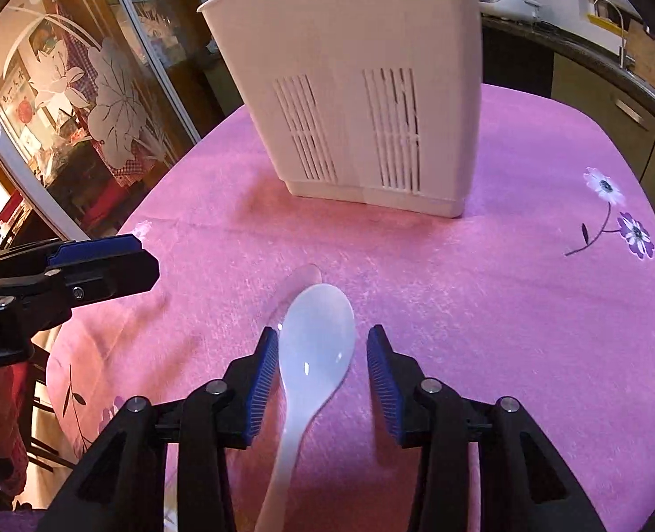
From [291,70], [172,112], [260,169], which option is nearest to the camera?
[291,70]

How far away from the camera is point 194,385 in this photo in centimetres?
13.5

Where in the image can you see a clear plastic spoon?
[299,275]

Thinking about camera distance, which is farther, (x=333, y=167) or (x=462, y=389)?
(x=333, y=167)

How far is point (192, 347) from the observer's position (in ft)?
0.493

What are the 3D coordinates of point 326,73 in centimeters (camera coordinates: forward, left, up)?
(11.0, 0.0, 9.4)

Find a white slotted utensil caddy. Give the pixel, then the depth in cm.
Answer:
(366, 109), 12.1 cm

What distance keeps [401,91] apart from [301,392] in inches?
5.81

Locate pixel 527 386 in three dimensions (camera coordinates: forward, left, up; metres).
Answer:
(0.095, -0.096, -0.057)

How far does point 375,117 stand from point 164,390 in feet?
0.651

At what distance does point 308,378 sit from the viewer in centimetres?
12.0

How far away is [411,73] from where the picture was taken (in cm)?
9.5

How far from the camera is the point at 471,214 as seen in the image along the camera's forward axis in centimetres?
16.0

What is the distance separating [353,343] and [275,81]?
14.3 centimetres

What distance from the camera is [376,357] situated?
0.347ft

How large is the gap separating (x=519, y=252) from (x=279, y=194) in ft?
0.598

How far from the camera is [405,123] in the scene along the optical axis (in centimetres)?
11.9

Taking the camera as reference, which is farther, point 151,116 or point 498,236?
point 151,116

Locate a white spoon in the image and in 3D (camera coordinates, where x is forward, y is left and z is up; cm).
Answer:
[316,354], at (12.4, 0.5, -4.1)

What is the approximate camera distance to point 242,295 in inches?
6.50
